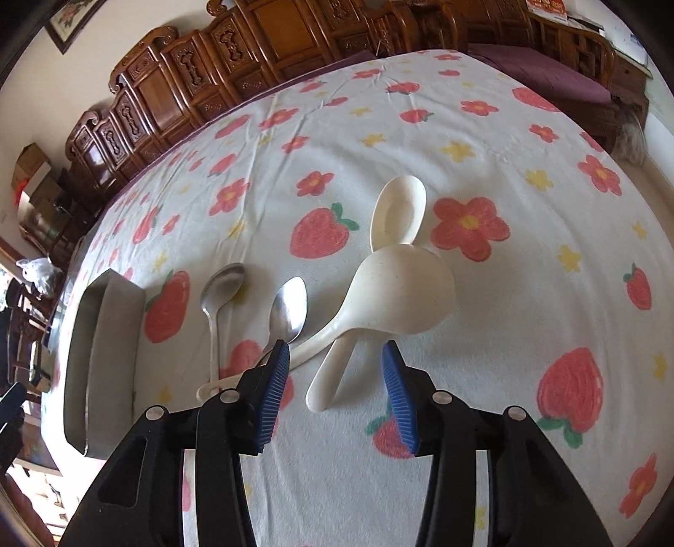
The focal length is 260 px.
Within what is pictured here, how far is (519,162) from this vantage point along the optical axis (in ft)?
0.526

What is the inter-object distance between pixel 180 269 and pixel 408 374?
9.58 inches

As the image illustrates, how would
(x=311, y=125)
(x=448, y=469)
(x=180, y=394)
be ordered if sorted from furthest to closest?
1. (x=311, y=125)
2. (x=180, y=394)
3. (x=448, y=469)

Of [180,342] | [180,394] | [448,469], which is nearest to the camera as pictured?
[448,469]

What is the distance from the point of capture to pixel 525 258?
12.8cm

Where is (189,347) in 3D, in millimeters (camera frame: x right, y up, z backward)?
(-119, -52, -183)

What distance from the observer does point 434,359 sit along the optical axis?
0.124m

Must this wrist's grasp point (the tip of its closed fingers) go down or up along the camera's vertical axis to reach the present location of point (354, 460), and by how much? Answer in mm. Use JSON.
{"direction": "down", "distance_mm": 55}

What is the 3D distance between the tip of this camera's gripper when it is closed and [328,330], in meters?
0.017

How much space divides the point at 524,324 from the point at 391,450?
0.097 meters

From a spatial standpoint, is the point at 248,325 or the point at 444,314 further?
the point at 248,325

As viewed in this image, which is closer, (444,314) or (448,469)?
(448,469)

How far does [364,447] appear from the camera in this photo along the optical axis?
11.4 cm

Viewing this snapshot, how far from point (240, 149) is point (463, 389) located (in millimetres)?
388

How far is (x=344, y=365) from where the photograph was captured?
132mm

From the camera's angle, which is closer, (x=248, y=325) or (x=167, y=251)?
(x=248, y=325)

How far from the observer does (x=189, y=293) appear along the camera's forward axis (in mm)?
213

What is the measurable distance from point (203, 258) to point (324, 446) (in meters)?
0.199

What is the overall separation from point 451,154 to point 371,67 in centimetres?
34.6

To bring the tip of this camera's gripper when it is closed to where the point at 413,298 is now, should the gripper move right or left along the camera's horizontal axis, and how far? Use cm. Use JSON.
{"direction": "right", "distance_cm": 3.6}

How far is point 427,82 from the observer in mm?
269

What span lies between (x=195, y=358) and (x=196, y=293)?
6.1 cm

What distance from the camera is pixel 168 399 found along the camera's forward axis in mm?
167

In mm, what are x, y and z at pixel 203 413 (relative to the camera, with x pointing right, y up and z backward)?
(-41, -40, -66)

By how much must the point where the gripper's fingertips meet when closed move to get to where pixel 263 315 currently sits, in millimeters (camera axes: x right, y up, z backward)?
(-51, 15, -43)

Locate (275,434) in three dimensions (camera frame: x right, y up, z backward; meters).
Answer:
(-0.035, -0.088, -0.131)

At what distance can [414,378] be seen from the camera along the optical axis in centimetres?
8.9
